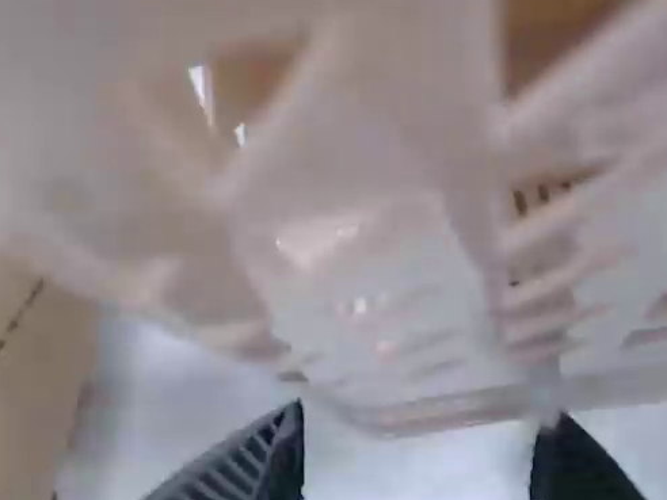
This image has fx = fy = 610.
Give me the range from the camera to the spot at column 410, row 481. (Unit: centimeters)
14.6

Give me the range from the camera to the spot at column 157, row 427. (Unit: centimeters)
14.9

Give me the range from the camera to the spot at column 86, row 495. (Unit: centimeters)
15.6

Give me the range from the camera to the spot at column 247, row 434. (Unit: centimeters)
12.5

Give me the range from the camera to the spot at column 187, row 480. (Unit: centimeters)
11.1

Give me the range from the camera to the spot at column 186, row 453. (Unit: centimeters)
15.1

